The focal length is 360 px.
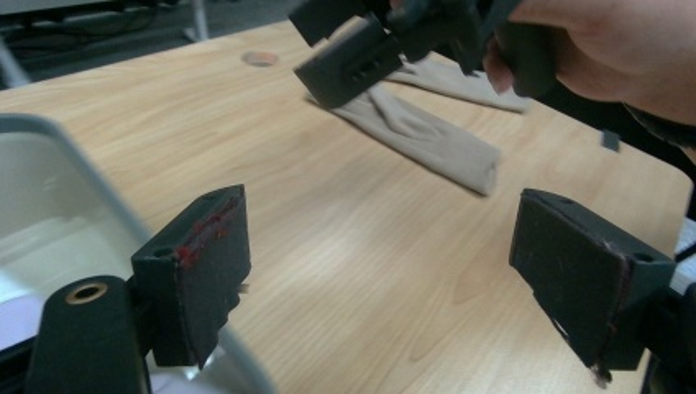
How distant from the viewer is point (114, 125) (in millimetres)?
358

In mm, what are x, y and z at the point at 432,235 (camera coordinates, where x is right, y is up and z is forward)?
(74, -33, 312)

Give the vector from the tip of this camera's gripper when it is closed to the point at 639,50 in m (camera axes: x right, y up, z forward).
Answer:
(0.116, 0.071, 0.039)

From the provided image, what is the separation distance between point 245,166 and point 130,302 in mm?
287

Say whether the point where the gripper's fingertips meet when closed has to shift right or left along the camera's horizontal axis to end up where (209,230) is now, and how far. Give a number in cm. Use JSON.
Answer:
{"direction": "left", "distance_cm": 4.1}

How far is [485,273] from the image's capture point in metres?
0.29

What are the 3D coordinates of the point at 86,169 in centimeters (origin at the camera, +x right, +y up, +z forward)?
(-14.8, 1.6, 20.0)

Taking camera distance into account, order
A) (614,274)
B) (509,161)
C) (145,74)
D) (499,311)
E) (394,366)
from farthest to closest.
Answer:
(145,74) > (509,161) > (499,311) > (394,366) > (614,274)

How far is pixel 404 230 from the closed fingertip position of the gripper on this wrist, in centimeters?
20.4

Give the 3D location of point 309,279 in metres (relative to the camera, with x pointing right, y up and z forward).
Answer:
(-0.029, -0.062, 0.267)

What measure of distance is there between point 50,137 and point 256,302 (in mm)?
170

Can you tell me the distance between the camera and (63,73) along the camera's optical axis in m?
1.44

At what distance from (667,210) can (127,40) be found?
6.807 feet

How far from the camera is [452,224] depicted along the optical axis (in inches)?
12.77

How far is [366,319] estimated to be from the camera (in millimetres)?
251

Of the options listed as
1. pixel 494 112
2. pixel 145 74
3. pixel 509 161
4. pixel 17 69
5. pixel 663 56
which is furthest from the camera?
pixel 17 69

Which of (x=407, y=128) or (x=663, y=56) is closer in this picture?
(x=663, y=56)

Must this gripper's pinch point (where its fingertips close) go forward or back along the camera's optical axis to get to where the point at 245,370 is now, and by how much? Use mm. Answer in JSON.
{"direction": "forward", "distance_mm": 23}

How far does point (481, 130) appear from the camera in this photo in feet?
1.43

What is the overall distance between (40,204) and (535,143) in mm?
491

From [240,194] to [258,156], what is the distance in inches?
10.45

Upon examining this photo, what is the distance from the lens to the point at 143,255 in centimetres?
6.8

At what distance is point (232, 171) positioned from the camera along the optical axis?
33.4 centimetres

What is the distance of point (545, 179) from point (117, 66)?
52.0cm

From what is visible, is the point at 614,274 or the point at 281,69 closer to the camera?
the point at 614,274

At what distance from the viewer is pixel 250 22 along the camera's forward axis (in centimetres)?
191.9
